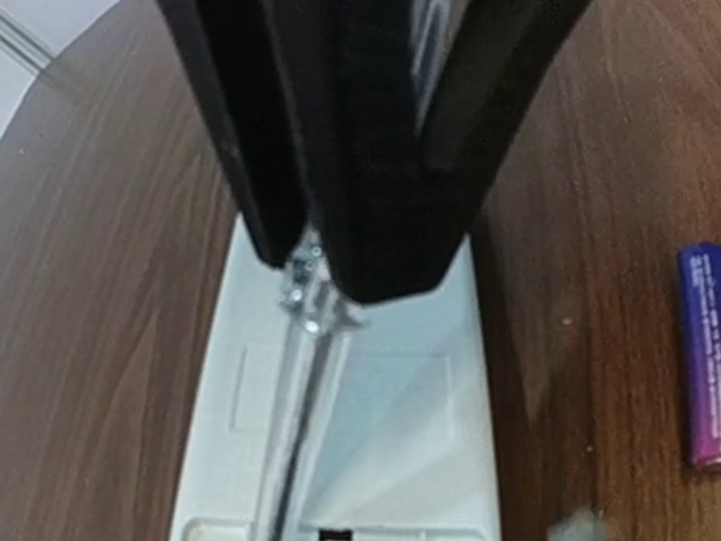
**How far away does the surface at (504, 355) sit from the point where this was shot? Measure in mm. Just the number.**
135

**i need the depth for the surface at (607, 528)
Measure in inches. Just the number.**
4.0

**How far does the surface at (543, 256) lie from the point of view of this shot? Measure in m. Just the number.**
0.143

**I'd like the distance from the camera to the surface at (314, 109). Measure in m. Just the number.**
0.058

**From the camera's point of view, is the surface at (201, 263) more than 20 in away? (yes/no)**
No.

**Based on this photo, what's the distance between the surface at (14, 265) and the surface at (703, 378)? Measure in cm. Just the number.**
38.5

